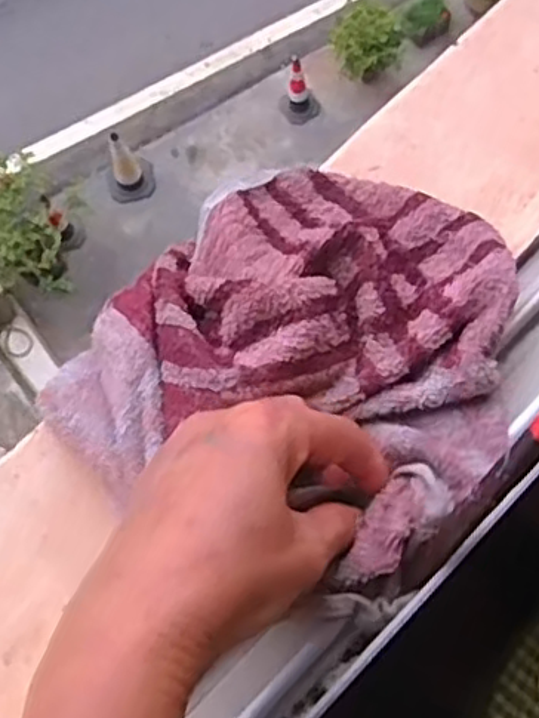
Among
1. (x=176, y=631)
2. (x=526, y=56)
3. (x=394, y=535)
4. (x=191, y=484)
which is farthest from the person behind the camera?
(x=526, y=56)

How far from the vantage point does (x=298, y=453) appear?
284mm

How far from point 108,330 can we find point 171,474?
0.389 ft

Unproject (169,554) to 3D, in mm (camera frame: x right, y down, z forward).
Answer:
(-29, 57, 247)

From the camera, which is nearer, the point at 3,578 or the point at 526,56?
the point at 3,578

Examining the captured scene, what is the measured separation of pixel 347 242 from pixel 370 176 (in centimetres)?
6.0

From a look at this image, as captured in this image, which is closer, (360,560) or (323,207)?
(360,560)

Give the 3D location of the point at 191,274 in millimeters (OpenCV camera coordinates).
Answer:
(-33, -36, 358)

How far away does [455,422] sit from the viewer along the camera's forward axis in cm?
34.2

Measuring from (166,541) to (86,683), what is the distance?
1.81 inches

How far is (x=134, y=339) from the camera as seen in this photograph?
356 mm

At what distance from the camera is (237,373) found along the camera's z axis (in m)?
0.327

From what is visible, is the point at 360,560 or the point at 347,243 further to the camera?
the point at 347,243

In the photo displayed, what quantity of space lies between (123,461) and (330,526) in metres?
0.089

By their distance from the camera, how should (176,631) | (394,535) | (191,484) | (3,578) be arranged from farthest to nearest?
(3,578) > (394,535) > (191,484) > (176,631)

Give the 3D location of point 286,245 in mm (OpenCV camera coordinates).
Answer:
(8, -50, 367)

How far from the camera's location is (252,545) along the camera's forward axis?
0.253 metres

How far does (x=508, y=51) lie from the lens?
0.423 metres

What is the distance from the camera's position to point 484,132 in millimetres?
411

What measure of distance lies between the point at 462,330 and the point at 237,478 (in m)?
0.129

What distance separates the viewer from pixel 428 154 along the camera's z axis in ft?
1.338

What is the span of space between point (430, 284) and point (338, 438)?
0.328 ft

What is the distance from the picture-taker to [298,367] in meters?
0.336
